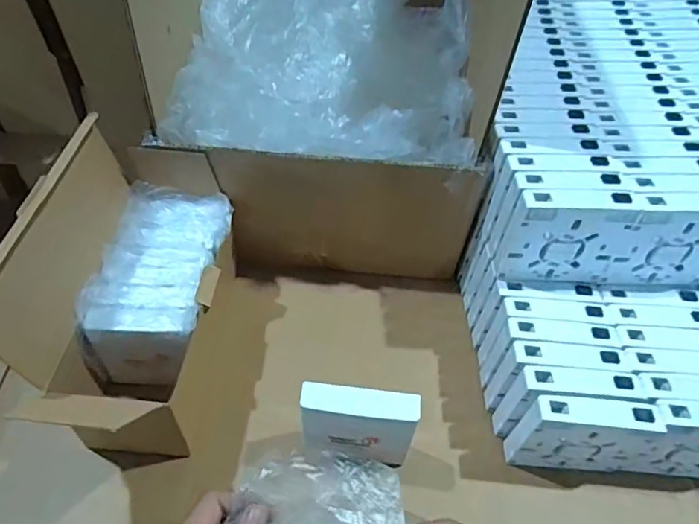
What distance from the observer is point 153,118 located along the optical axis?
455 millimetres

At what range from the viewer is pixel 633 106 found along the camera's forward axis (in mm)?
503

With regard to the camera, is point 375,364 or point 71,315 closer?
point 71,315

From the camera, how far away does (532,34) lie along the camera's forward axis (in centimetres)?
56.9

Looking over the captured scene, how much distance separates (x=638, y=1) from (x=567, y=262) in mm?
377

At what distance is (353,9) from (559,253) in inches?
12.85

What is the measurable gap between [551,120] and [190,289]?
0.34 meters

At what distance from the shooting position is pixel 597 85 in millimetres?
519

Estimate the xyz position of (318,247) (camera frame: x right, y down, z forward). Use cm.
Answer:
(-3.4, -1.5, 55.9)

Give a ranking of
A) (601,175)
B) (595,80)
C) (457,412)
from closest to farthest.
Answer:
(601,175) < (457,412) < (595,80)

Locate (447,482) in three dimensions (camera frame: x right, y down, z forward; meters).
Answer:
(0.078, 0.177, 0.433)

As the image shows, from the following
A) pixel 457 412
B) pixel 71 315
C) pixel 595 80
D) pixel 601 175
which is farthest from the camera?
pixel 595 80

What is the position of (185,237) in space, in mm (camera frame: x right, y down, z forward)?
(-144, -21, 455)

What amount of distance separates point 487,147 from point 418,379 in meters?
0.22

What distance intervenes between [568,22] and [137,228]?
0.50 m

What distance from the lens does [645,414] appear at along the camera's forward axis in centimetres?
39.6

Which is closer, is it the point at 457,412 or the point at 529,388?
the point at 529,388

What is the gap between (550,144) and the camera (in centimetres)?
45.5

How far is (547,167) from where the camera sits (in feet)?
1.43

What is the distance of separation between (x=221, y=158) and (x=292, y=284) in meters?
0.15

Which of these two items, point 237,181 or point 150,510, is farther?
point 237,181

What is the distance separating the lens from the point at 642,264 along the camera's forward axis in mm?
459

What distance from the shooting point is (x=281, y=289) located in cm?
54.9
